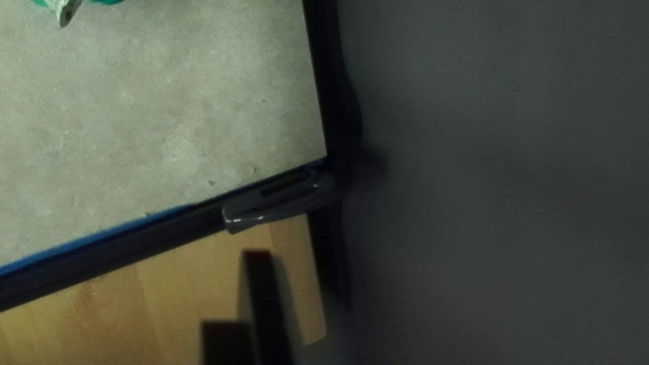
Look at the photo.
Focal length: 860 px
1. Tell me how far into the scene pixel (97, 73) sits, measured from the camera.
about 554 mm
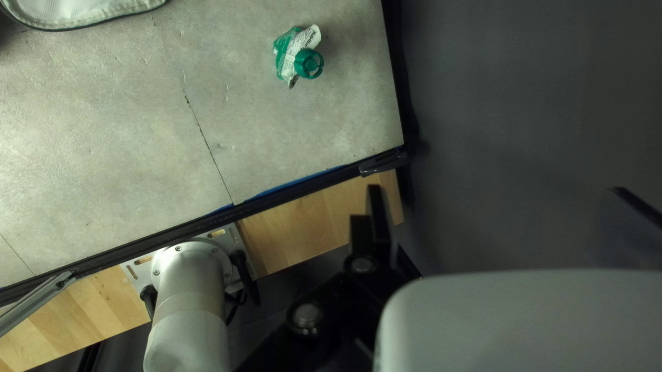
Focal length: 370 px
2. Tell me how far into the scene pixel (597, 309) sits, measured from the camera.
about 72 mm
